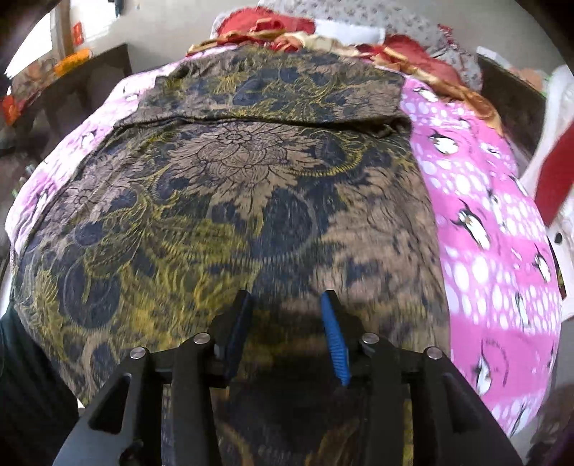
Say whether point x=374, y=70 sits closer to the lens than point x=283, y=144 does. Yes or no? no
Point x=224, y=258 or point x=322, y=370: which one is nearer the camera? point x=322, y=370
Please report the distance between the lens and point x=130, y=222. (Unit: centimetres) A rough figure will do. Somewhere near 14 cm.
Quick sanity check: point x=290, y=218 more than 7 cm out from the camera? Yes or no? yes
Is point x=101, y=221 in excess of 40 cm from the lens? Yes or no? no
